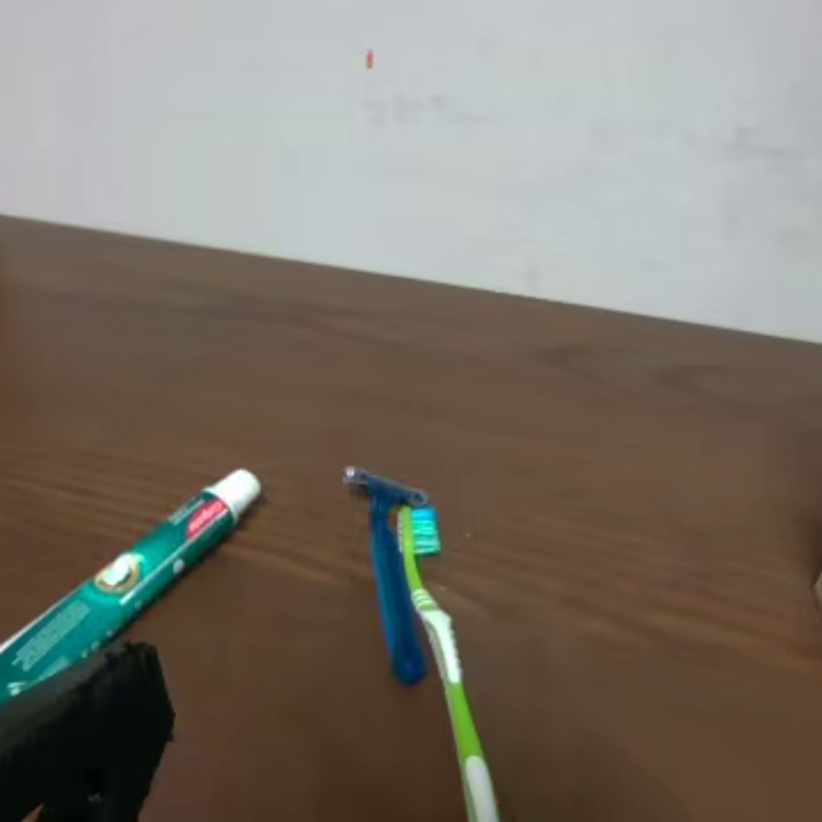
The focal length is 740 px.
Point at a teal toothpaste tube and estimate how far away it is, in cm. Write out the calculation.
Location: (87, 617)
Edge pixels: (84, 582), (120, 630)
Size in the image = √((120 - 84)² + (630 - 582)²) = 60 px
Physical size ≈ 2.4 cm
Distance = focal length · physical size / size in the image = 740 · 2.4 / 60 = 29.6 cm
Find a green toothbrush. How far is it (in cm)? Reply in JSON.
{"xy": [416, 517], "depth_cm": 35.9}
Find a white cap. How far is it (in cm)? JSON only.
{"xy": [238, 487], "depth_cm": 34.6}
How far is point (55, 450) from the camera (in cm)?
38.9
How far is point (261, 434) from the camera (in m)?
0.420
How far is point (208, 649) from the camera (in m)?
0.294
